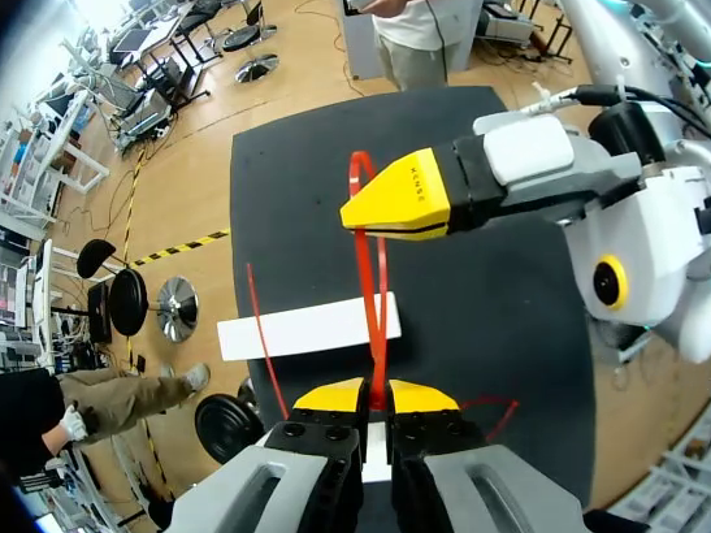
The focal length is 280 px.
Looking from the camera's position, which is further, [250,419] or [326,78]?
[326,78]

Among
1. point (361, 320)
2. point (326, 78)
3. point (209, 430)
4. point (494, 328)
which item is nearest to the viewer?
point (361, 320)

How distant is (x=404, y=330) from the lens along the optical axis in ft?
1.53

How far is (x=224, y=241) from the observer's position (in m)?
1.42

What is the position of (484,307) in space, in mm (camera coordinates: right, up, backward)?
(231, -75, -456)

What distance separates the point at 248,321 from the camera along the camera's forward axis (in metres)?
0.39

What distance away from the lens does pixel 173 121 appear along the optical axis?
1.72 meters

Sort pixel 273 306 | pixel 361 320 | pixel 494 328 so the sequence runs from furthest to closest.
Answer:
pixel 273 306 → pixel 494 328 → pixel 361 320

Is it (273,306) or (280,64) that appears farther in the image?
(280,64)

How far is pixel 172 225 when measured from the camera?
58.83 inches

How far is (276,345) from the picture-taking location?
37.7 centimetres

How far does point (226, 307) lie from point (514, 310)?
1.34 metres

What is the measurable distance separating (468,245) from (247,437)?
96.6cm

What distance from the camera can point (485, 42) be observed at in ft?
5.02

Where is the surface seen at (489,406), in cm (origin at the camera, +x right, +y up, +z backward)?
(24.1, -26.2, -41.8)

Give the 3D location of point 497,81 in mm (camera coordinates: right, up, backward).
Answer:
(974, 1329, -1439)

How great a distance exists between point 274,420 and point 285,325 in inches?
9.19

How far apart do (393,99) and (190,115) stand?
80.01 inches

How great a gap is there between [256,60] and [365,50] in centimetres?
100.2

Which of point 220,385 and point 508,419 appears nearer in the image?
point 508,419

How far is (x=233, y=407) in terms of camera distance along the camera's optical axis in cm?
83.4

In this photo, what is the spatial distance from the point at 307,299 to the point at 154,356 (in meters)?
1.58

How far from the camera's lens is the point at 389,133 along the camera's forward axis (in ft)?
1.79
